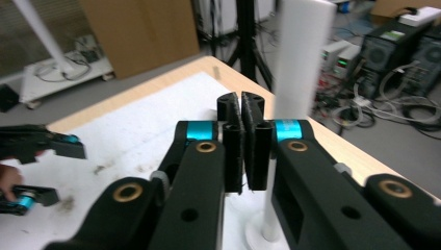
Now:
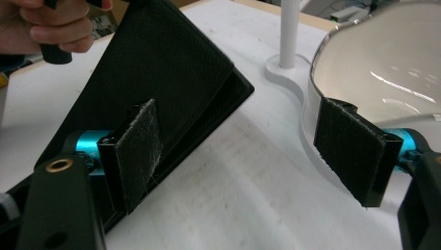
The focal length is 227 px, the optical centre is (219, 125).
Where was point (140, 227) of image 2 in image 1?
out of view
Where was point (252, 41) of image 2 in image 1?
hidden
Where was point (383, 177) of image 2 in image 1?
on the gripper
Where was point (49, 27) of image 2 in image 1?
out of view
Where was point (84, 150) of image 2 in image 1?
on the gripper
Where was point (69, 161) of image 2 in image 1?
on the gripper
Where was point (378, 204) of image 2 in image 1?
on the gripper
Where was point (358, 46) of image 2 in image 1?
out of view
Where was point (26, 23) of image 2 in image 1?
out of view
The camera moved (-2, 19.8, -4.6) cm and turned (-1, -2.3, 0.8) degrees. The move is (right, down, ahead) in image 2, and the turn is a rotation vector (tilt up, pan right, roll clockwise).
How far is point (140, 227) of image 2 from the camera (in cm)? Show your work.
Match in image 1: out of view, so can't triangulate
Depth by eye ≈ 18.8 cm
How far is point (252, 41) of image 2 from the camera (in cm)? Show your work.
Match in image 1: hidden, so can't triangulate
Depth by eye ≈ 39.2 cm
